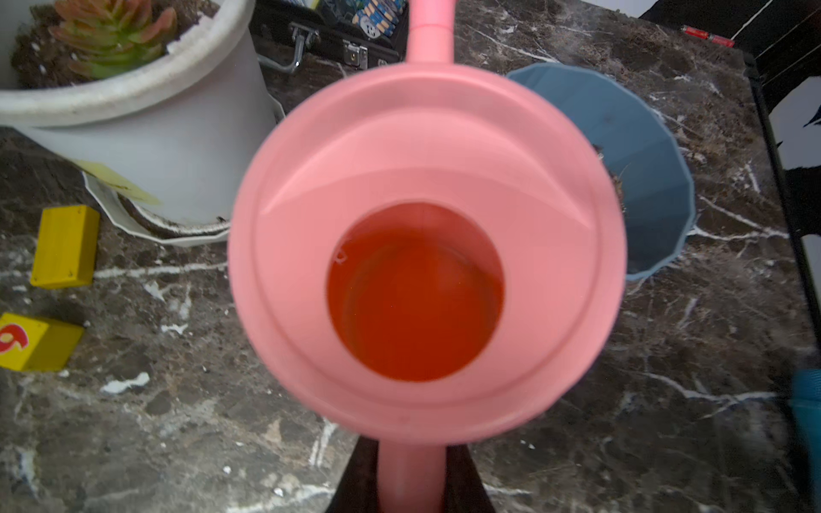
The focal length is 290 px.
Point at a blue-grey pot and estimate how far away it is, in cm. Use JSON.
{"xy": [617, 122], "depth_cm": 20.1}
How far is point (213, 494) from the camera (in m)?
0.202
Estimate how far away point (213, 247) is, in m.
0.248
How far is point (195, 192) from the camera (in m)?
0.187
